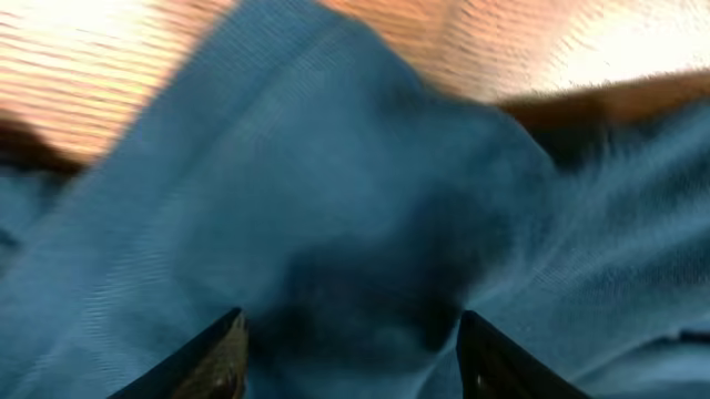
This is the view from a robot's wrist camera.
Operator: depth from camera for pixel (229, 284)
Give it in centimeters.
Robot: Depth: 11.6 cm.
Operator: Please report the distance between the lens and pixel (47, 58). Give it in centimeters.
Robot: About 9.2 cm.
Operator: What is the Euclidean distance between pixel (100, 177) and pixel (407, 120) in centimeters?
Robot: Looks like 9.0 cm.
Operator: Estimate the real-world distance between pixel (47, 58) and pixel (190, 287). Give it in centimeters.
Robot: Estimated: 7.4 cm.
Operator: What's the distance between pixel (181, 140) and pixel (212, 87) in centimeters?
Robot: It comes to 1.8 cm.
